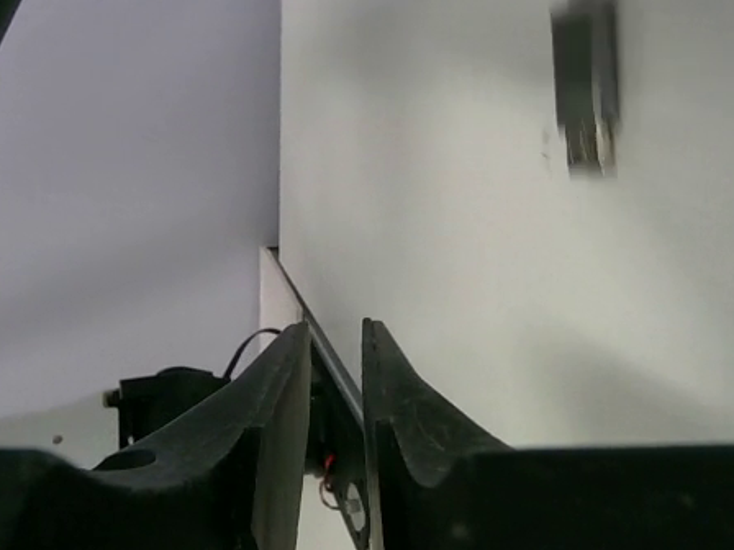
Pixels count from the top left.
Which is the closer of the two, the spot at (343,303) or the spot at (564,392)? the spot at (564,392)
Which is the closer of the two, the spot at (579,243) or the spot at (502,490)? the spot at (502,490)
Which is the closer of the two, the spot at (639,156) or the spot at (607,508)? the spot at (607,508)
